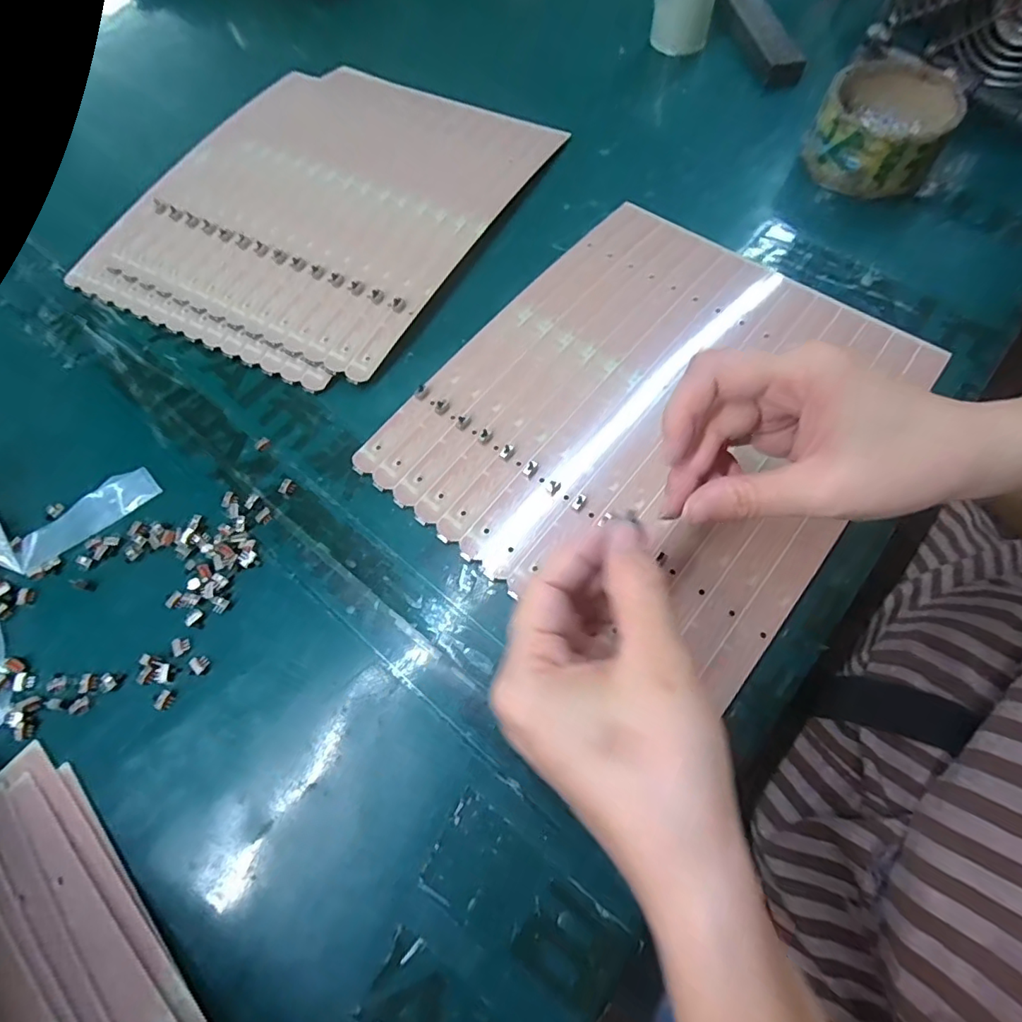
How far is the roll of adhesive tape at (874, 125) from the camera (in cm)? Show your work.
Edge pixels: (915, 56), (841, 194)
Real size ≈ 11.4 cm
Size in the image = √((915 - 841)² + (194 - 56)²) = 157 px
Focal length ≈ 530 px
Depth = focal length × real size / size in the image = 530 × 11.4 / 157 = 38.5 cm
